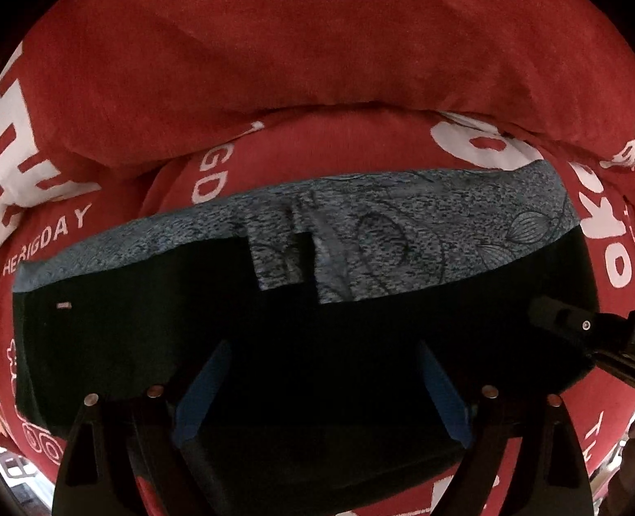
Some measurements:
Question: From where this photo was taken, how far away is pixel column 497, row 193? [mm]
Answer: 119 millimeters

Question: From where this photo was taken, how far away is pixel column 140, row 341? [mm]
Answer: 135 millimeters

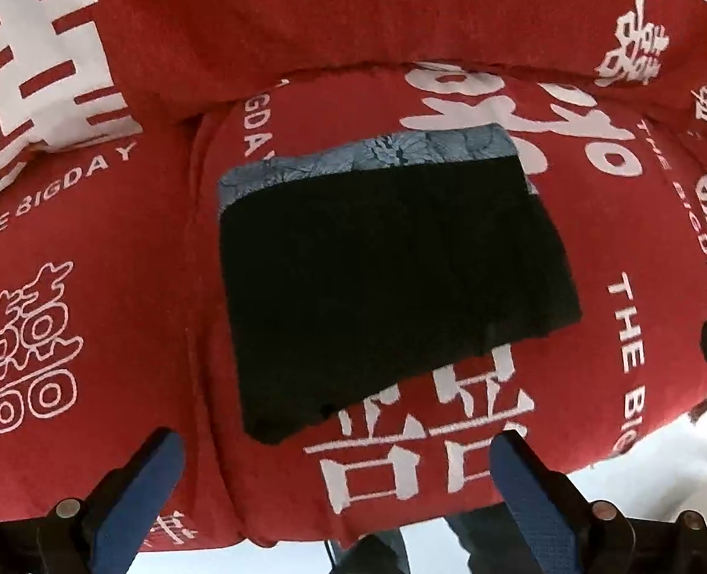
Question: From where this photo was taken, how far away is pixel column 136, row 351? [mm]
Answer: 305 millimeters

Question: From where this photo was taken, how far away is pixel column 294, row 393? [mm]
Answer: 230 millimeters

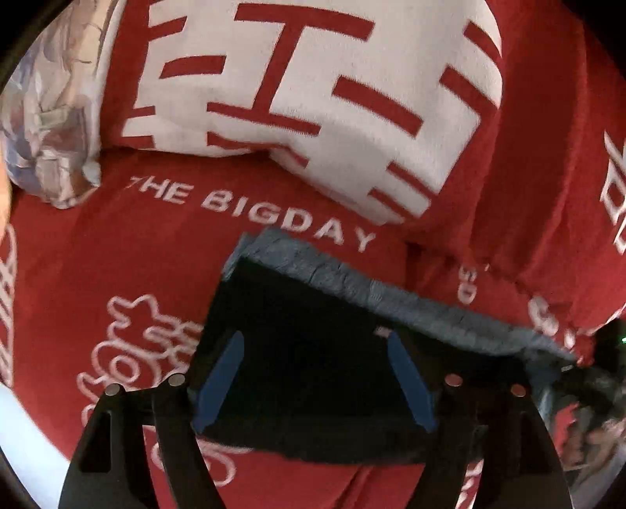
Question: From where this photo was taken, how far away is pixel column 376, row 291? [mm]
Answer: 193 millimeters

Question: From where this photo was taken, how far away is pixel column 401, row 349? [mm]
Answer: 96 millimeters

